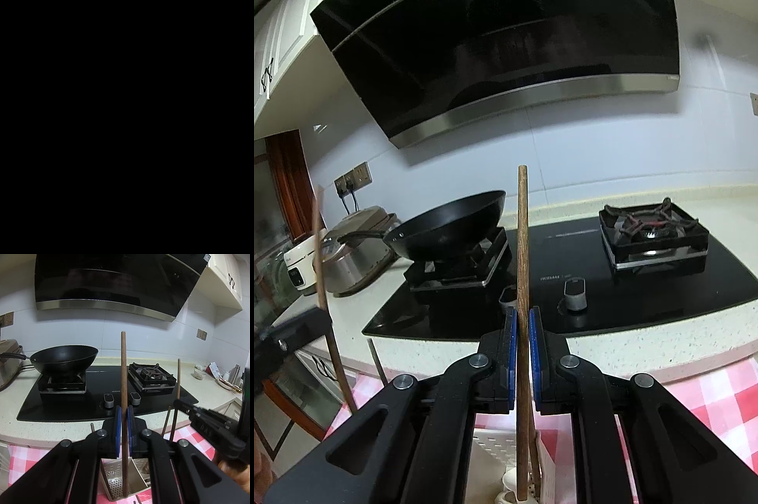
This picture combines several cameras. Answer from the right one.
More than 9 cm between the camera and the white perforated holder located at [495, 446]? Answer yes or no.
Yes
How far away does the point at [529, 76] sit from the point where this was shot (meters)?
0.492 m
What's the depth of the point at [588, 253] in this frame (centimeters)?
49.9 cm
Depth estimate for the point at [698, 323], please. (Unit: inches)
9.6 in
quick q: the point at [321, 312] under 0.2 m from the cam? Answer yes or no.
Yes
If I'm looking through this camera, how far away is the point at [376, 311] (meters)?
0.522 m
